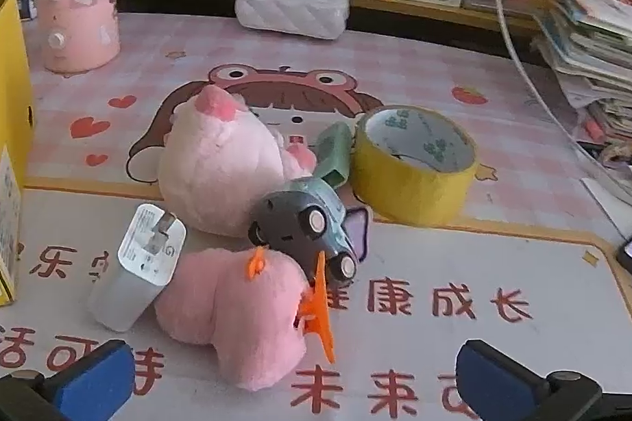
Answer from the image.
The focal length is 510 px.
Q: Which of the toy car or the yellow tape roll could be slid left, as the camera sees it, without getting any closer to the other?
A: The toy car.
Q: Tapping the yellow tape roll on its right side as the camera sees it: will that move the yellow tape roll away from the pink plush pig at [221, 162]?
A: No.
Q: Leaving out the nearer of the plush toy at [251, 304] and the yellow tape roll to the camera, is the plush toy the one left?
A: No.
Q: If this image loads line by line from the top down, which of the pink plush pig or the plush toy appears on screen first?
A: The pink plush pig.
